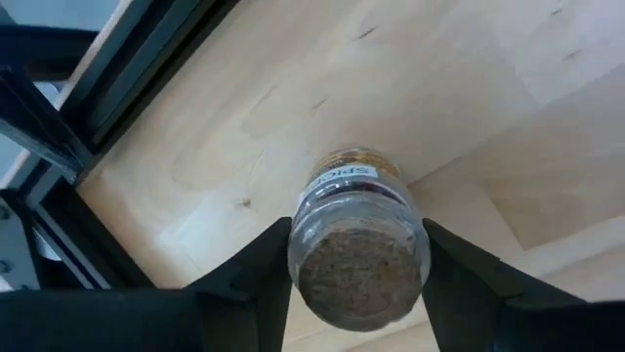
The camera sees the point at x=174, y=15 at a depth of 4.7 inches.
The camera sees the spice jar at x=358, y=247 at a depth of 3.0 inches.
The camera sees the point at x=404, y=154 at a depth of 4.9 inches.
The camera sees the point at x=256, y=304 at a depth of 2.5 inches.
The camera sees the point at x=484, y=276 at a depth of 2.6 inches.
